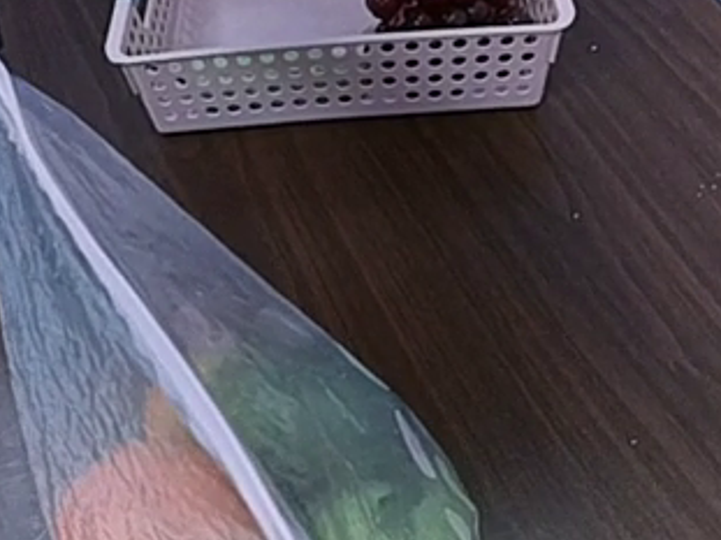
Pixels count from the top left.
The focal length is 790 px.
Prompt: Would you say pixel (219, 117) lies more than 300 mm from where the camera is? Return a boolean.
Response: True

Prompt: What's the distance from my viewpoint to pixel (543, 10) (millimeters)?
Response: 492 mm

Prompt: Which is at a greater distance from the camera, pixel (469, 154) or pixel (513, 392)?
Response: Pixel (469, 154)

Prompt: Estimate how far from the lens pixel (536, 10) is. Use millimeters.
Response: 516 mm

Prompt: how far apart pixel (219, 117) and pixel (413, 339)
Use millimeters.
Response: 203 mm

